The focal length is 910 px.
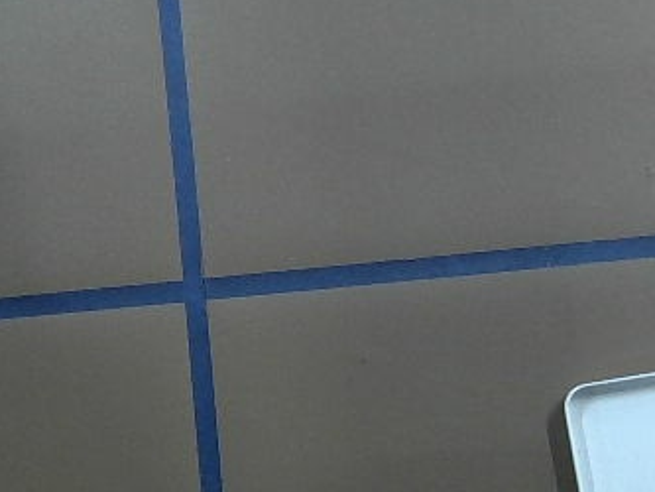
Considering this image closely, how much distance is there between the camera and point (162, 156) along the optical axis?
1.407 ft

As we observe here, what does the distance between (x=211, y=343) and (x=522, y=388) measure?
14.1 centimetres

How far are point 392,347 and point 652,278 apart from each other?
0.12 m

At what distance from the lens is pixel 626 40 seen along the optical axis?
0.41m

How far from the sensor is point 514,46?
0.41 metres

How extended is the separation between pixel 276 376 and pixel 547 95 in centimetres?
17.4

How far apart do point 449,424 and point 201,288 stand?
0.13 metres

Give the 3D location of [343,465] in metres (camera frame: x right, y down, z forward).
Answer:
(0.007, 0.098, 0.402)

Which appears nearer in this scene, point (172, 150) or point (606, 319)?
point (606, 319)

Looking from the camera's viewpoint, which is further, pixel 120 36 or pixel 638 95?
pixel 120 36

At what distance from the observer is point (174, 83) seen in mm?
432

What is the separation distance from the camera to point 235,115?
427mm

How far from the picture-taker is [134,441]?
1.363 ft

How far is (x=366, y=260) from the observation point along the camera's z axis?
1.349ft

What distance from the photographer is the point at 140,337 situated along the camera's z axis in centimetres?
42.1

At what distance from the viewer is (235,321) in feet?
1.36

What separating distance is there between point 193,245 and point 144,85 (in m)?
0.08

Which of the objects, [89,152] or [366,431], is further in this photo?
[89,152]

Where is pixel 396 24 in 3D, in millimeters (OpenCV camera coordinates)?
(31, -98, 421)

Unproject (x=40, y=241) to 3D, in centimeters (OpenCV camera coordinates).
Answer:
(-13.2, -0.2, 43.2)

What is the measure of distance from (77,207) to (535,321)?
0.21m
